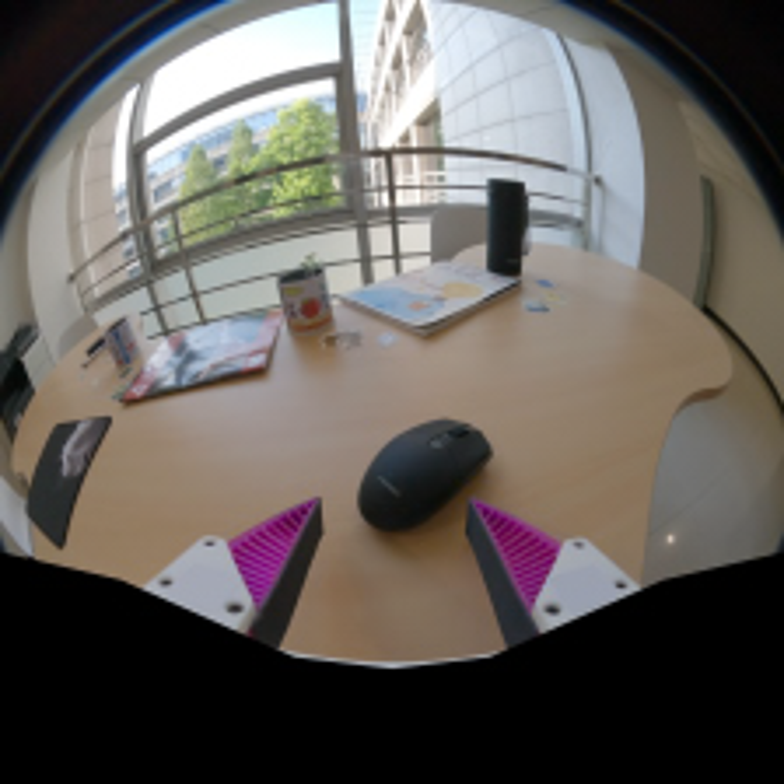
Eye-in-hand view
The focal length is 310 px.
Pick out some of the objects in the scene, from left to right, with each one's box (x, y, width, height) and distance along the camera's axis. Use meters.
magazine: [122, 312, 162, 90]; 0.409 m
white printed mug: [276, 270, 56, 62]; 0.392 m
magazine: [340, 262, 182, 74]; 0.468 m
black computer mouse: [357, 420, 137, 112]; 0.193 m
white chair: [430, 203, 56, 59]; 1.202 m
black cylindrical speaker: [486, 178, 42, 98]; 0.491 m

